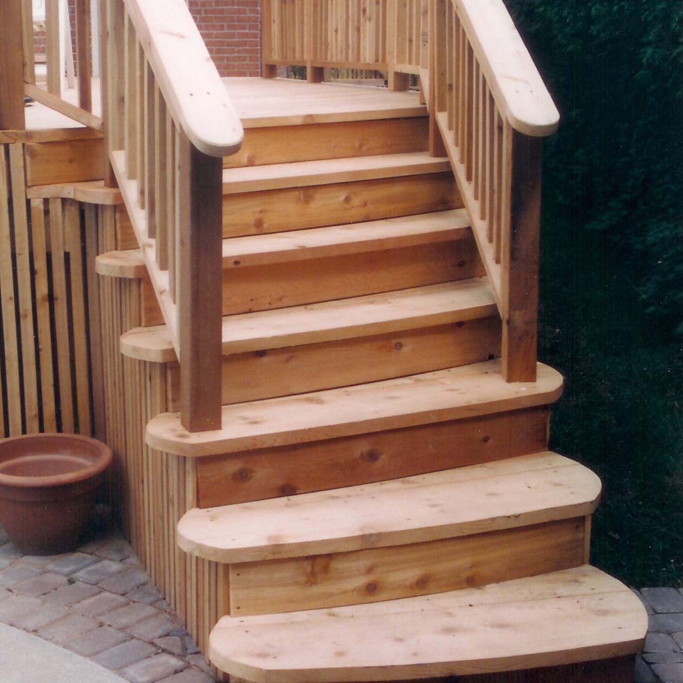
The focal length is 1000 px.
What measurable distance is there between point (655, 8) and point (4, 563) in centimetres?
400

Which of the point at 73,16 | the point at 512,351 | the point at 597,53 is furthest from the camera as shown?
the point at 73,16

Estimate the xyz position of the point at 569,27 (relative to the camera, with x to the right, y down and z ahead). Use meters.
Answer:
(1.32, -1.82, 5.81)

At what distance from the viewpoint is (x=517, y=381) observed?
3400 millimetres

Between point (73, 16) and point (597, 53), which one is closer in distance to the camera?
point (597, 53)

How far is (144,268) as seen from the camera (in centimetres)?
338

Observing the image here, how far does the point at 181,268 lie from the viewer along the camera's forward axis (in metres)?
2.86

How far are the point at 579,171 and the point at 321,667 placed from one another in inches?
165

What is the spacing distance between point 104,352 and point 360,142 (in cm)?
135

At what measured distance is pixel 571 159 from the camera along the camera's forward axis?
241 inches

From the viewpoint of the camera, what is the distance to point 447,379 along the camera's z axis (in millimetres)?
3449

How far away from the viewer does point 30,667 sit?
2.89m

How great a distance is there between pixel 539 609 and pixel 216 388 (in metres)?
1.13

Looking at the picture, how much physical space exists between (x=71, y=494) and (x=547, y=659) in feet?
6.11

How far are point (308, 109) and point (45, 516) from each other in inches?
77.8

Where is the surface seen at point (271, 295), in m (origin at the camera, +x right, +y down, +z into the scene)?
(-0.24, -0.16, 3.49)

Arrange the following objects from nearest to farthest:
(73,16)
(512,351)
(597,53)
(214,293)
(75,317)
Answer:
(214,293)
(512,351)
(75,317)
(597,53)
(73,16)

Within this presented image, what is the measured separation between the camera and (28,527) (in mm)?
3674

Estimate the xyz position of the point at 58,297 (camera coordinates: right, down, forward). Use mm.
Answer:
(-1157, -180, 4094)

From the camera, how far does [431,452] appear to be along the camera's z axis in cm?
324

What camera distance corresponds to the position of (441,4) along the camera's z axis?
3.84 meters

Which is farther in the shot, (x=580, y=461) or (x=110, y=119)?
(x=580, y=461)

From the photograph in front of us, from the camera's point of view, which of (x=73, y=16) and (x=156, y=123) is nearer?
(x=156, y=123)
